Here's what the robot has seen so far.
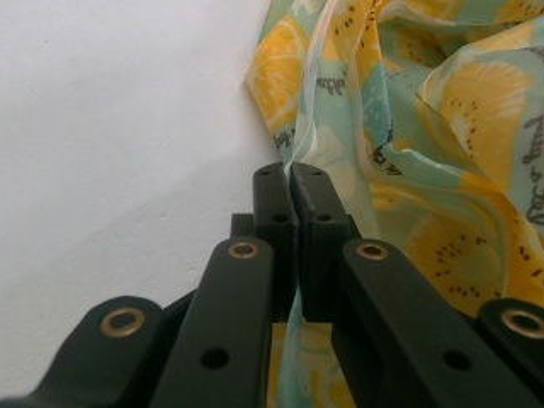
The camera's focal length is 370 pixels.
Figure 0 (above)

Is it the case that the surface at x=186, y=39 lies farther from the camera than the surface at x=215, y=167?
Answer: yes
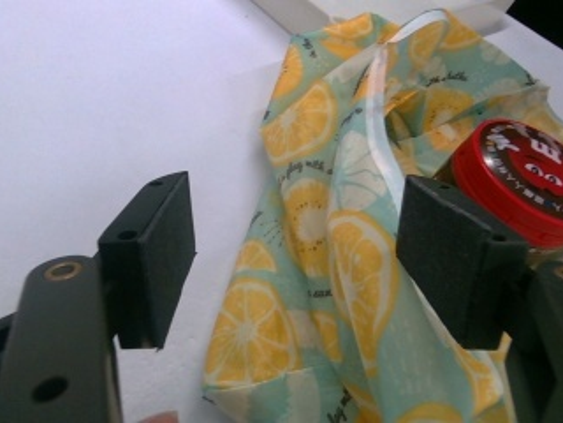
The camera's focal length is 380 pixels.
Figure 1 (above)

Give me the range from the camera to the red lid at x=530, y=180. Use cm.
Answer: roughly 16.2 cm
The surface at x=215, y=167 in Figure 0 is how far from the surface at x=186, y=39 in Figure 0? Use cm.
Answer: roughly 6.3 cm
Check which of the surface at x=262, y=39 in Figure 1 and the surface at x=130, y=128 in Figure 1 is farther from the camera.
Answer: the surface at x=262, y=39 in Figure 1
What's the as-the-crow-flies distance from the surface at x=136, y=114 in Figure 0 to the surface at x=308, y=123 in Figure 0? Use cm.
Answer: roughly 6.4 cm
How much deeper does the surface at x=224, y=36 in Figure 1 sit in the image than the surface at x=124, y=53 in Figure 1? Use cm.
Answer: roughly 4.4 cm
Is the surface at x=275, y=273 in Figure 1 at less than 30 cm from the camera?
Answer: yes
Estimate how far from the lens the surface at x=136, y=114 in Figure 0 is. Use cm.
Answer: roughly 13.5 cm
